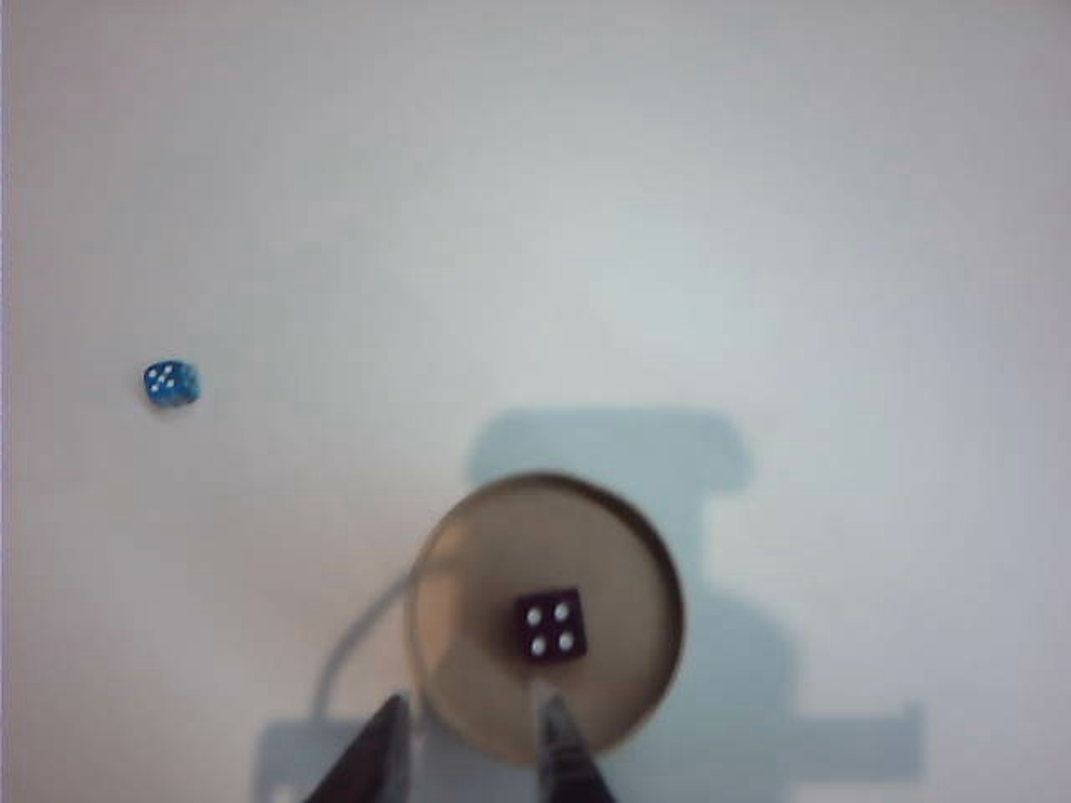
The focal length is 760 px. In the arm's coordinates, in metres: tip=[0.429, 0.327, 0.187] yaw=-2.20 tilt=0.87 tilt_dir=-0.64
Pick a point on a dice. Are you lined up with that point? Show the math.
Dice: at (551, 624)
Spot straight below the gripper: (495, 681)
Offset right in the image ≈ 0.010 m
Offset up in the image ≈ 0.011 m
Image right, in the arm's axes = (cos(yaw), sin(yaw)) = (cos(-2.20), sin(-2.20)) = (-0.589, -0.808)
Image up, in the arm's axes = (-sin(yaw), cos(yaw)) = (0.808, -0.589)
Move = offset right * image right + offset up * image up = 0.010 * (-0.589, -0.808) + 0.011 * (0.808, -0.589) = (0.003, -0.015) m
Target = tip + move = (0.429, 0.327) + (0.003, -0.015) = (0.432, 0.312) m
Distance to move = sqrt(0.003^2 + (-0.015)^2) = 0.015 m
Lined up (within 0.02 m)? 0.015 < 0.02, so yes
